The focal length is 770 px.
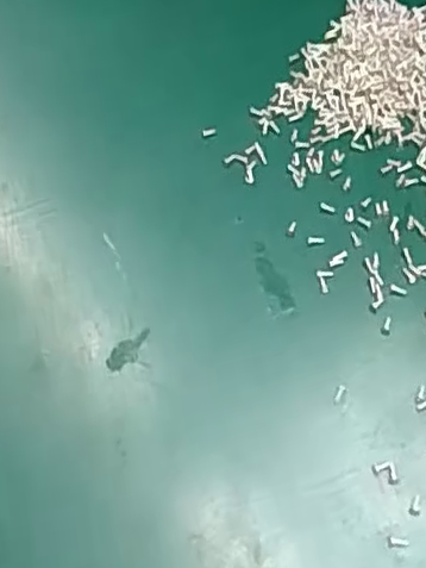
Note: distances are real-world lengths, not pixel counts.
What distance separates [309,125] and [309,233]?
3.9 cm

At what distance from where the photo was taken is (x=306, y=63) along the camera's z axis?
24.7 centimetres

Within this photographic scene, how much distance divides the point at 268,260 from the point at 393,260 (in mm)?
34

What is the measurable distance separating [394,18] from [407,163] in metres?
0.058

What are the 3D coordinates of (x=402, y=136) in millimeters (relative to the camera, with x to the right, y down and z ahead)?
(57, -44, 231)

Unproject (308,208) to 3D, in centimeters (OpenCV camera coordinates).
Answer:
(2.7, -2.2, 22.1)

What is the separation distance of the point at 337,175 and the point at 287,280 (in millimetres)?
37

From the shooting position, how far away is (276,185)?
0.751 ft

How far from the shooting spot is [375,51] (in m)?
0.247

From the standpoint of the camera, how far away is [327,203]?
0.728 feet

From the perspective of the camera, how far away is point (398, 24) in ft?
0.825

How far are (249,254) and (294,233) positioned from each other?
0.014 m

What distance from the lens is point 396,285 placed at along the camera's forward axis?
20.9cm

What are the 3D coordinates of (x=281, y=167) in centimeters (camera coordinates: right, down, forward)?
(2.0, -3.5, 23.1)

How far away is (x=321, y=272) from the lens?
212 mm

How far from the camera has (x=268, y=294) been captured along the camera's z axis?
212 mm

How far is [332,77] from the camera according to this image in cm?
24.4

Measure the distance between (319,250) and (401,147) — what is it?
4.3cm
